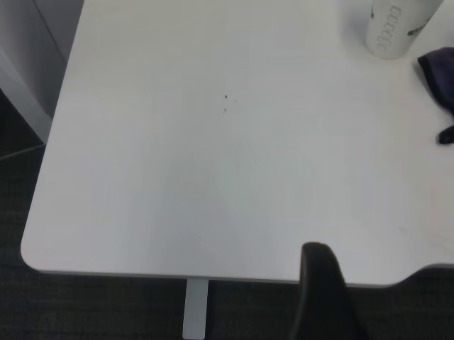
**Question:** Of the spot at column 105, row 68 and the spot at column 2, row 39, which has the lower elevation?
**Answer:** The spot at column 105, row 68

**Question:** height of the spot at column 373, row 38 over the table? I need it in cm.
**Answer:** Approximately 2 centimeters

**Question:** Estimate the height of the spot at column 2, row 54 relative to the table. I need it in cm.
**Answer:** Approximately 5 centimeters

